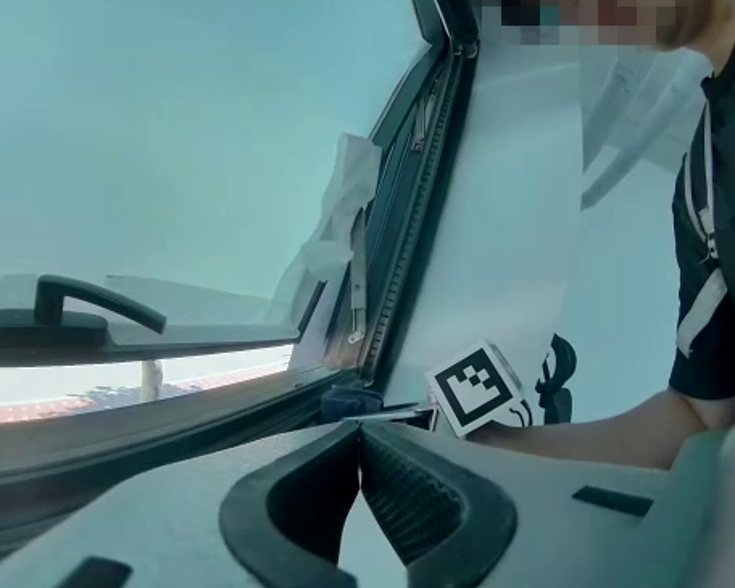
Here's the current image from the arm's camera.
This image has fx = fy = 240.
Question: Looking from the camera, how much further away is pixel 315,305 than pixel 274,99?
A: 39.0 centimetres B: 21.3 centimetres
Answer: B

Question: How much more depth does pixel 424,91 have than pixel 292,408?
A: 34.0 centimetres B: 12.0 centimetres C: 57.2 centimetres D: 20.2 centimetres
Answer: D

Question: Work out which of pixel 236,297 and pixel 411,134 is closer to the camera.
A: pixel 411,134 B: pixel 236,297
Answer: B

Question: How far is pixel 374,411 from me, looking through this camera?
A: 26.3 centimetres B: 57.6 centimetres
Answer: A

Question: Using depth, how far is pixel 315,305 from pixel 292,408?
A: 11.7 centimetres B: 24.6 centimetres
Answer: B

